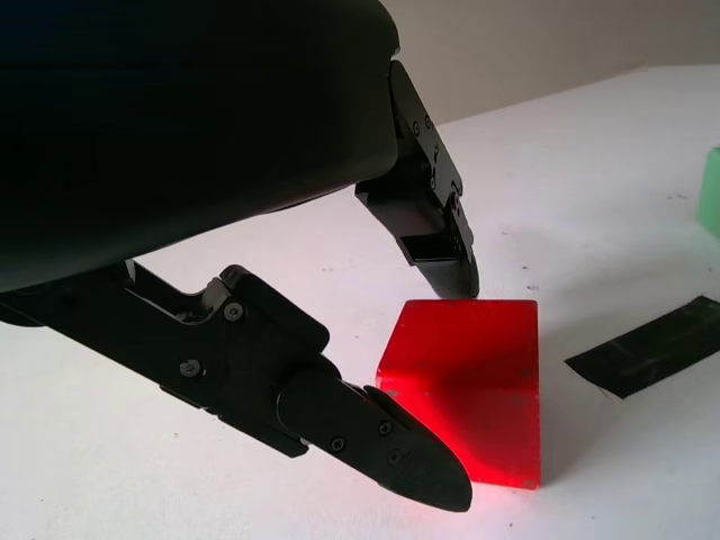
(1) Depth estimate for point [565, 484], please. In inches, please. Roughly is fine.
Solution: 5 in
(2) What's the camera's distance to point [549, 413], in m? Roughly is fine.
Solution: 0.15 m
